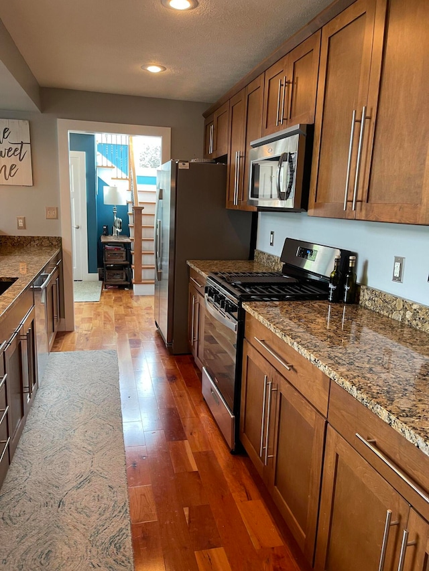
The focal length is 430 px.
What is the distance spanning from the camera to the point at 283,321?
181 cm

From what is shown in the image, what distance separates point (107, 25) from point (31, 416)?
2440mm

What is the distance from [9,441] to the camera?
207 cm

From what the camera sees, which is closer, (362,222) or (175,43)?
(362,222)

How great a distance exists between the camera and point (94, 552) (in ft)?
5.53

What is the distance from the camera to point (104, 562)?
164 centimetres

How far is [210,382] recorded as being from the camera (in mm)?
2787

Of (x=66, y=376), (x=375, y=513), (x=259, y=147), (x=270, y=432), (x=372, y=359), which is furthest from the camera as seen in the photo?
(x=66, y=376)

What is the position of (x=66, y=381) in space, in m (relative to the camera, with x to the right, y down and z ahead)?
(-1.13, 0.74, 3.25)

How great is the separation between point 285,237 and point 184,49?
4.81 ft

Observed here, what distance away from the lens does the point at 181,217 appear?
3611 mm

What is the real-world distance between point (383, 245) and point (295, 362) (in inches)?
32.5

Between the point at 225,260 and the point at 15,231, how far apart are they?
209cm

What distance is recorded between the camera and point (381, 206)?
1.60 m

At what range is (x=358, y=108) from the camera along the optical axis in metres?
1.70

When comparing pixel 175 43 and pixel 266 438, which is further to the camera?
pixel 175 43

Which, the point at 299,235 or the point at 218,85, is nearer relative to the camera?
the point at 299,235

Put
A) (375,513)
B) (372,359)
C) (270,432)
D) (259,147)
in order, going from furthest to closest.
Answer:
1. (259,147)
2. (270,432)
3. (372,359)
4. (375,513)

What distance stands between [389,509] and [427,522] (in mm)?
136

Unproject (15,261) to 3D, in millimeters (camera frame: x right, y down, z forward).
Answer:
(-1535, -186, 3291)

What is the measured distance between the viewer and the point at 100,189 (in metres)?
7.47

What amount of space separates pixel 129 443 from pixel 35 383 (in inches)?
33.2

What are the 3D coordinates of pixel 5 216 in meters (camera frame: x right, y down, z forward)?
(-2.01, -0.66, 4.10)
